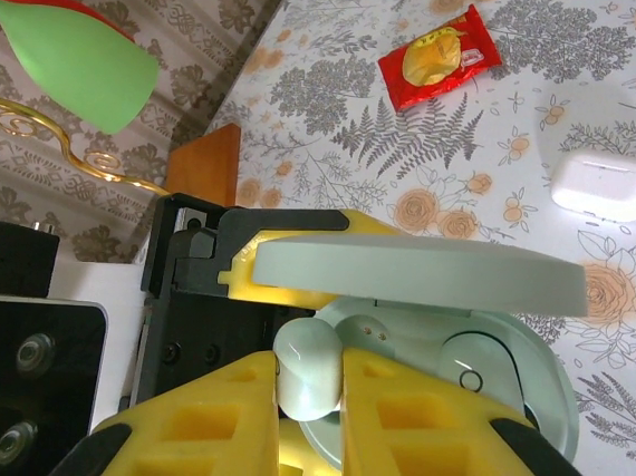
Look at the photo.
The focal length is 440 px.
What's the overall length of the earbud at pixel <306, 345>? I need it in centimetres.
=> 1.9 centimetres
3 centimetres: is the earbud at pixel <306, 345> wider than that?
=> No
Depth of the earbud at pixel <306, 345> from the viewer? I need it in centimetres.
=> 8.4 centimetres
